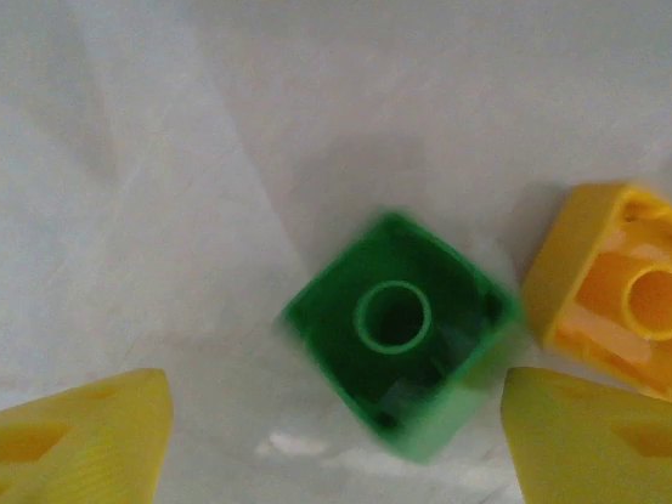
Prompt: Would moving the gripper left in the camera's view bring it closer to the yellow lego at (626, 284)?
A) no
B) yes
Response: A

Prompt: Poking the yellow lego at (626, 284) so it moves away from the image's vertical centre line: right or left side?
A) right
B) left
Response: B

